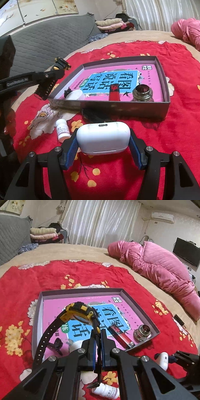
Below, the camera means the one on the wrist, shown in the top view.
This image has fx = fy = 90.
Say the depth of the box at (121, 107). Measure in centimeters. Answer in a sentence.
The z-distance from the camera to the box at (121, 107) is 15.6 cm.
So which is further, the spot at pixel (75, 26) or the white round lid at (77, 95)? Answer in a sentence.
In terms of distance to the camera, between the spot at pixel (75, 26) and the white round lid at (77, 95) the larger belongs to the spot at pixel (75, 26).
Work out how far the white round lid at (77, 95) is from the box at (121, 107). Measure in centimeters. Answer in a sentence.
In the real scene, the white round lid at (77, 95) and the box at (121, 107) are separated by 12.2 cm, point to point.
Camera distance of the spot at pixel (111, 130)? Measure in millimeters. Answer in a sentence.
From the lens, the spot at pixel (111, 130) is about 88 mm away.
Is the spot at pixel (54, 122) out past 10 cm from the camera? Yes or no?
Yes
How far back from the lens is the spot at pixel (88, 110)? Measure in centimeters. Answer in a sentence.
Along the camera's viewing axis, the spot at pixel (88, 110) is 18.6 cm out.
